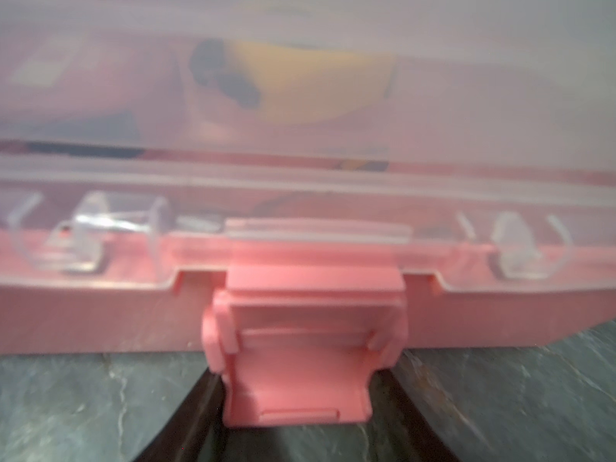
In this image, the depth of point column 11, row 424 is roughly 8.0 centimeters.
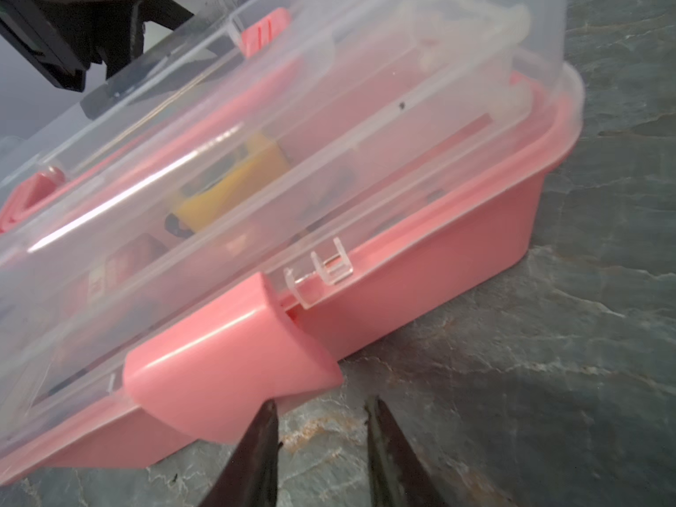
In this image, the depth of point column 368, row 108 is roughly 7.0 centimeters.
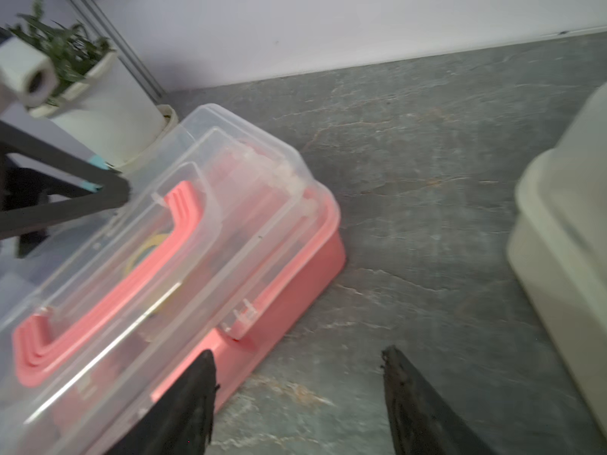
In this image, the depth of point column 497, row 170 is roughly 23.4 centimeters.
